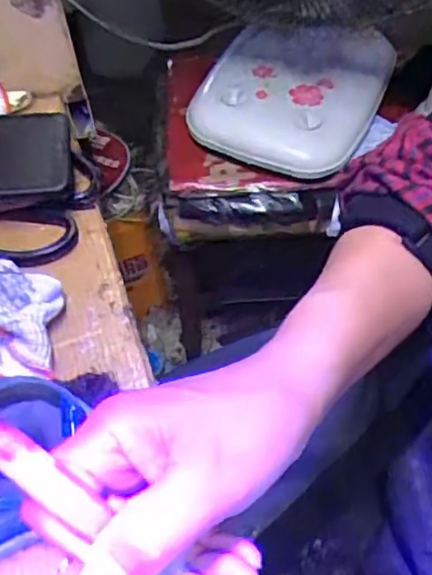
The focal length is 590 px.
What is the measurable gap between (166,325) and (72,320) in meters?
0.78

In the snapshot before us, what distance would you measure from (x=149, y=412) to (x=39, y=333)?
0.18m

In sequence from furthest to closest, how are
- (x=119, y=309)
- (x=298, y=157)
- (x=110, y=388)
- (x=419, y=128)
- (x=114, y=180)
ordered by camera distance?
(x=114, y=180) > (x=298, y=157) > (x=119, y=309) > (x=110, y=388) > (x=419, y=128)

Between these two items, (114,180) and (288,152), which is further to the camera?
(114,180)

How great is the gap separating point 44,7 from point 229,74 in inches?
12.59

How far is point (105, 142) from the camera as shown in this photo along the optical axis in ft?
3.12

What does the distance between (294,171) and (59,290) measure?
1.268 feet

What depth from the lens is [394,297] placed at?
0.28 metres

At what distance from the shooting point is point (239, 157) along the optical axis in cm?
71.1

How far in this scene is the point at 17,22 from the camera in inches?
18.69

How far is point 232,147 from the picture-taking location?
2.312ft

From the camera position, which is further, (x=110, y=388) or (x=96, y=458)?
(x=110, y=388)

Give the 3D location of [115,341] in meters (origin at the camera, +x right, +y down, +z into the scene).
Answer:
(-0.064, 0.036, 0.385)

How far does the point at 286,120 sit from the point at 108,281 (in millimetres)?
381

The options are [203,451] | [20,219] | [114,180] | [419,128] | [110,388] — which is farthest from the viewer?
[114,180]

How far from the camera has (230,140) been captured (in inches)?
27.60

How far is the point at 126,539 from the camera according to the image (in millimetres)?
175

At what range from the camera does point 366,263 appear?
0.937 ft

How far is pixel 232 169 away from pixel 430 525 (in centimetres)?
46.5

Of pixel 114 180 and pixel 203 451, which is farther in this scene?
pixel 114 180

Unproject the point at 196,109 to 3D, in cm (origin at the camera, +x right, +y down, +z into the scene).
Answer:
(-2.1, -20.9, 73.0)

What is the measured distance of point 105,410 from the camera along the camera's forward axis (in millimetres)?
210

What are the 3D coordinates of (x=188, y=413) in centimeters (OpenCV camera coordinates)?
(-0.9, 4.4, 20.4)
